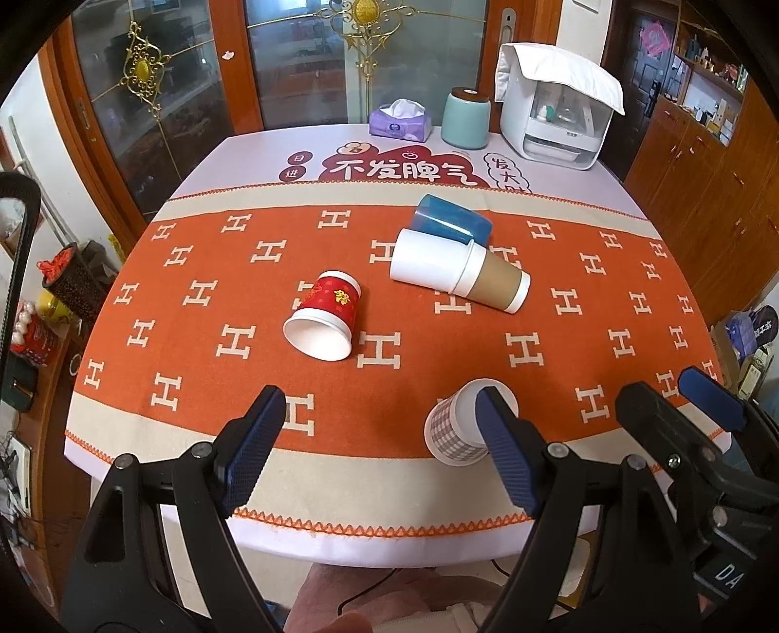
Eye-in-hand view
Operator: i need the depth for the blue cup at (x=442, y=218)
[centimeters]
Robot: 38.8 cm
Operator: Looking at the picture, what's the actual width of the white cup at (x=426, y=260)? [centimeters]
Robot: 8.6 cm
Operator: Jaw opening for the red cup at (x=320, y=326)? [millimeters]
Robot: 60 mm
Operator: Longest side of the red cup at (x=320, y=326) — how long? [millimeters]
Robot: 98 mm
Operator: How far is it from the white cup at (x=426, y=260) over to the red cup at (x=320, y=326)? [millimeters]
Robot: 145 mm
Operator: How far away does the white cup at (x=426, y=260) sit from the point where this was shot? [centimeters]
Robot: 34.8 cm
